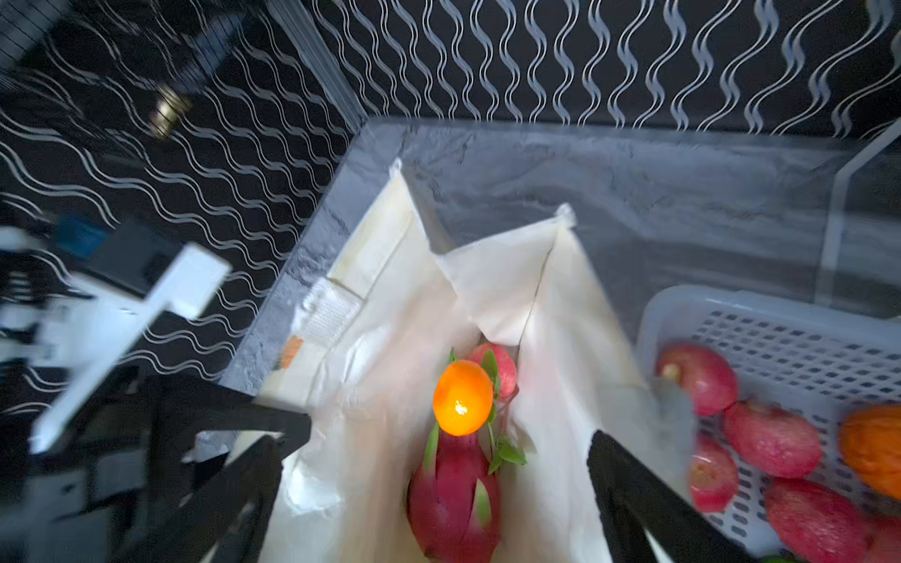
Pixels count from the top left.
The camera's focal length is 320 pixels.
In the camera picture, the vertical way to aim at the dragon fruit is down.
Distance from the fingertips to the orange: 19.6 cm.
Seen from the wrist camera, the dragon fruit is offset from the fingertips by 1.9 cm right.
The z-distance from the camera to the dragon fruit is 28.4 cm.
